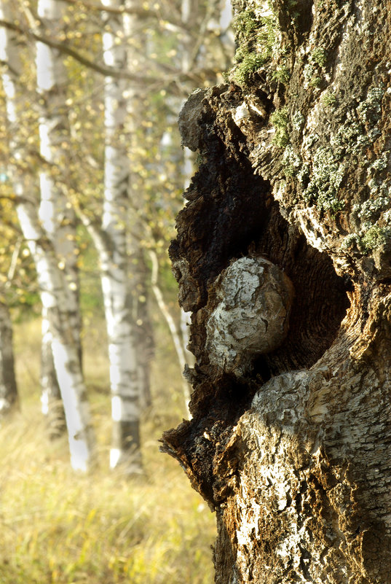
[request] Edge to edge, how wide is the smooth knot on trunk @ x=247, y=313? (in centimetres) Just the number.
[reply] 10.6
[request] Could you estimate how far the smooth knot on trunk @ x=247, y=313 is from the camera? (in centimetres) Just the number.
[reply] 97.3
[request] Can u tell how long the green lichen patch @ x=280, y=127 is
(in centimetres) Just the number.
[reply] 4.5
